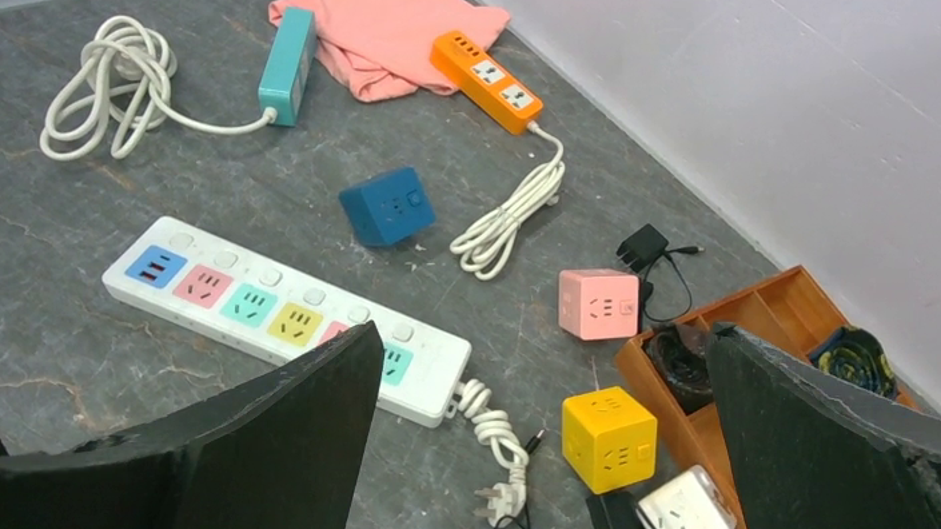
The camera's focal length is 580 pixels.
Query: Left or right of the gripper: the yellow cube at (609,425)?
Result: Right
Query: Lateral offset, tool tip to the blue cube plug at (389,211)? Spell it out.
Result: Fifteen centimetres left
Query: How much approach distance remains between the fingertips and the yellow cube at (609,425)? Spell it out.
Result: Eleven centimetres
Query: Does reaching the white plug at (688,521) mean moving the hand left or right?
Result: Right
